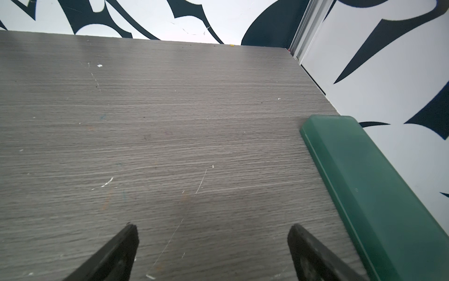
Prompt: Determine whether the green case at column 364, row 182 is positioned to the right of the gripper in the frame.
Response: Yes

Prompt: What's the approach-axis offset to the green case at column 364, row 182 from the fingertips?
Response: 6.2 cm

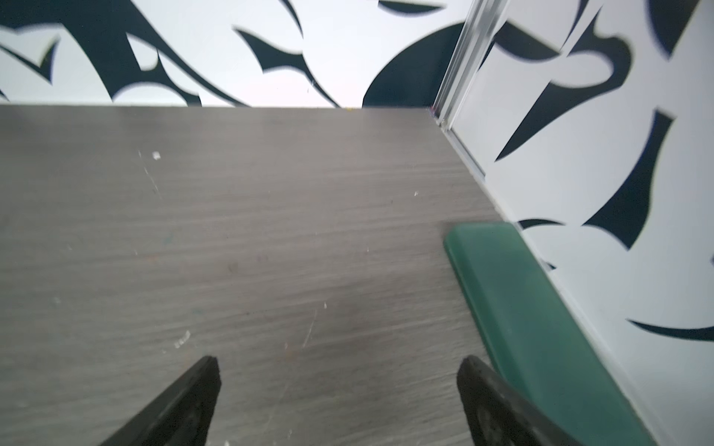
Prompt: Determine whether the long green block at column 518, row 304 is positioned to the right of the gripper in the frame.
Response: Yes

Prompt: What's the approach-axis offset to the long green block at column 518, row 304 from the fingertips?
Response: 9.1 cm

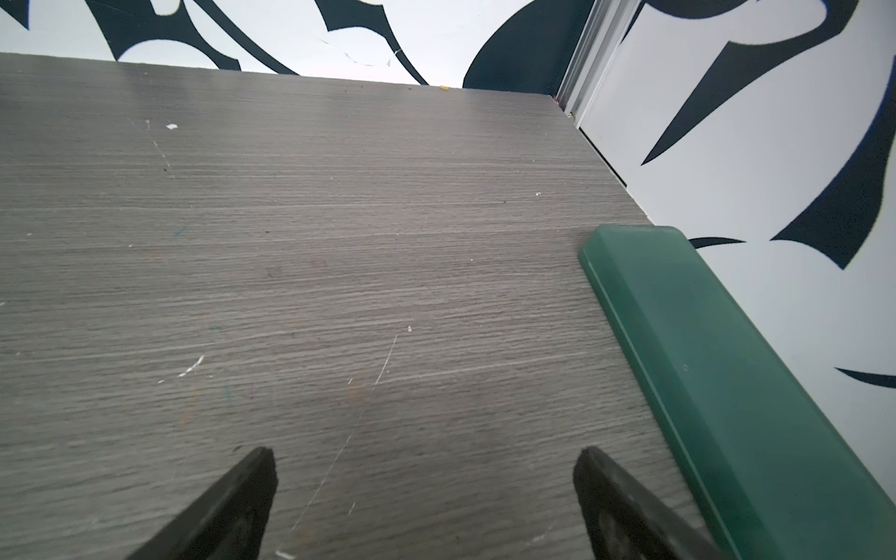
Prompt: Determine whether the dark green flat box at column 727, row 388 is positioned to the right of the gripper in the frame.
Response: Yes

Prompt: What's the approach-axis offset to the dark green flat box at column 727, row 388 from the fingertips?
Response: 5.4 cm

